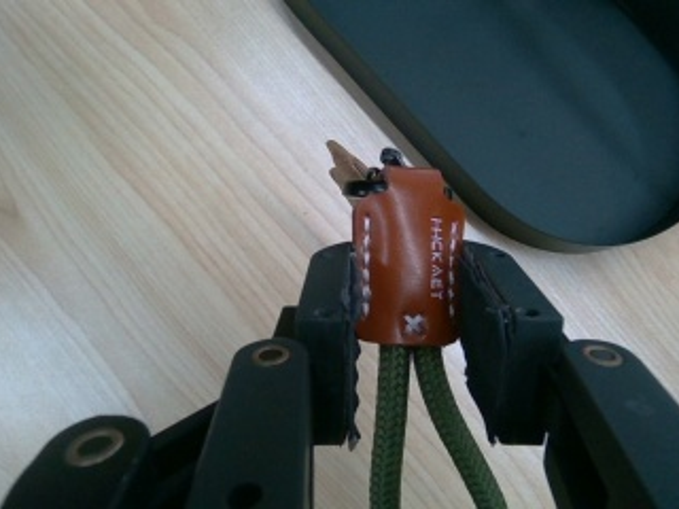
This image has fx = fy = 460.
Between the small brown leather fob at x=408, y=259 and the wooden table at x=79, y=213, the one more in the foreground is the small brown leather fob.
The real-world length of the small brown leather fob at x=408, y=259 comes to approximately 3.7 centimeters.
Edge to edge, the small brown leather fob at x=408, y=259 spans 2.2 centimeters.
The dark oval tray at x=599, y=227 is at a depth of 24.6 centimeters.
